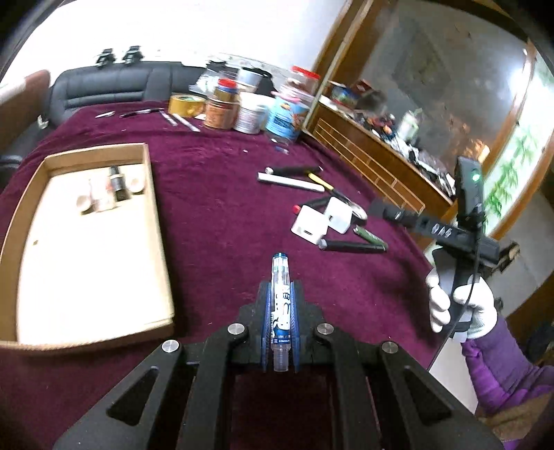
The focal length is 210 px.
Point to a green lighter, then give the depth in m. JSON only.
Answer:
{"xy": [369, 235], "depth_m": 0.363}

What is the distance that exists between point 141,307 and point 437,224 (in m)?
0.281

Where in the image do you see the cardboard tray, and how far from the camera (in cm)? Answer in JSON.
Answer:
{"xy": [152, 222], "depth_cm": 19.4}

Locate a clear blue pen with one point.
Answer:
(281,276)

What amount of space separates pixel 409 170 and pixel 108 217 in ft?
3.715

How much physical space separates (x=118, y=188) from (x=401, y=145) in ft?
3.812

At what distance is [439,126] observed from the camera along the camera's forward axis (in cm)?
81.7

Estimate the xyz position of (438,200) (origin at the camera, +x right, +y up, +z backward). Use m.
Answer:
(0.764, 0.157, -0.791)

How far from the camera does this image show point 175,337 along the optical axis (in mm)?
152

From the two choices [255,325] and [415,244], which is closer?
[255,325]

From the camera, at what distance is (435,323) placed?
0.196 m

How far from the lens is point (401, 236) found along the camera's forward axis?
0.443 m

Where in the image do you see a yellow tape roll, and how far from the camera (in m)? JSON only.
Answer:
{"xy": [184, 104], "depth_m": 0.462}

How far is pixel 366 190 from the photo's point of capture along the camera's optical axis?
0.512 metres

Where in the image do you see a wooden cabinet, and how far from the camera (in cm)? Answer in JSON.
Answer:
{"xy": [380, 155], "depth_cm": 98.5}

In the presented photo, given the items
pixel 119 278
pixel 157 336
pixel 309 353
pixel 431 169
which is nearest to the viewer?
pixel 309 353

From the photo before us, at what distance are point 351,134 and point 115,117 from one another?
3.899ft

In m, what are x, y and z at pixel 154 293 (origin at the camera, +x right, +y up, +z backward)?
(-0.115, -0.056, -0.169)

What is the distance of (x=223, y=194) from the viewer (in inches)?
12.22

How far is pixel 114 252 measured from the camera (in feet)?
0.573

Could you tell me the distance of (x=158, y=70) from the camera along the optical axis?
889 millimetres

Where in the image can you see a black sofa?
(104,90)
